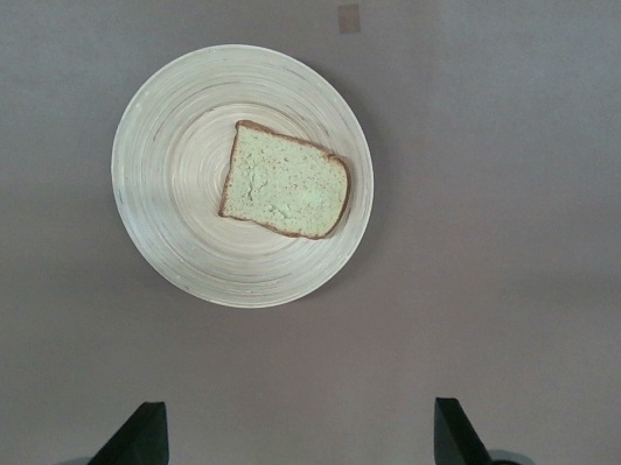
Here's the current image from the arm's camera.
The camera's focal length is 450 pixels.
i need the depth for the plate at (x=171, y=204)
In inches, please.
22.0 inches.
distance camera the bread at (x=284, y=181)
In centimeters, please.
52.2 centimeters.
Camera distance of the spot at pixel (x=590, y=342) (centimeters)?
56.9 centimeters.
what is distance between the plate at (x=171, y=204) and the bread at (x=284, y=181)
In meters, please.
0.146 meters.
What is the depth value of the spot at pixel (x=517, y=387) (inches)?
23.3 inches.
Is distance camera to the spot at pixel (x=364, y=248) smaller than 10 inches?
Nope.
